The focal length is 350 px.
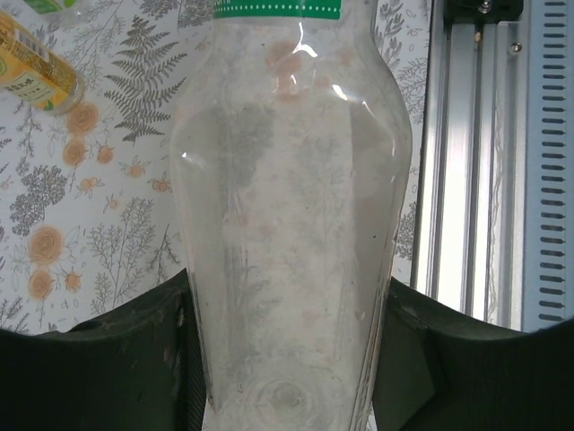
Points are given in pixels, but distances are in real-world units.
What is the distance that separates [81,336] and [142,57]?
41.7 cm

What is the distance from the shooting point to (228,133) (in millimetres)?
75

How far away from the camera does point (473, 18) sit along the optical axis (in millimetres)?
344

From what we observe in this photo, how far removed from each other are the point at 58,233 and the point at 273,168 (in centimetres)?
38.7

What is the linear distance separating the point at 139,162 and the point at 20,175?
0.486ft

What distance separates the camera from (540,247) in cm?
30.4

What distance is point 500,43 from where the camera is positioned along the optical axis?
0.34 meters

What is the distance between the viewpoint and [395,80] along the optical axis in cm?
35.1

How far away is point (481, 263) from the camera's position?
1.015 feet

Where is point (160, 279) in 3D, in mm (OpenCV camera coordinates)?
(-123, 63, 350)

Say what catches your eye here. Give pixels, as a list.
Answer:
- green neck band [278,9]

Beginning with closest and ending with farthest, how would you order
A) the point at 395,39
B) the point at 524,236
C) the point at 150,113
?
1. the point at 524,236
2. the point at 395,39
3. the point at 150,113

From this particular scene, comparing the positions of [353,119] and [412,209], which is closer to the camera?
[353,119]

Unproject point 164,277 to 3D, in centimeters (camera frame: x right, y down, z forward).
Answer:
(-11.9, 6.1, 35.0)

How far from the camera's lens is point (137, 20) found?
41.1 centimetres

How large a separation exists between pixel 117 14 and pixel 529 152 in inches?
18.61

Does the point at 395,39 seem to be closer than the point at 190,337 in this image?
No

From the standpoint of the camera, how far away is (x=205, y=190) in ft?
0.26
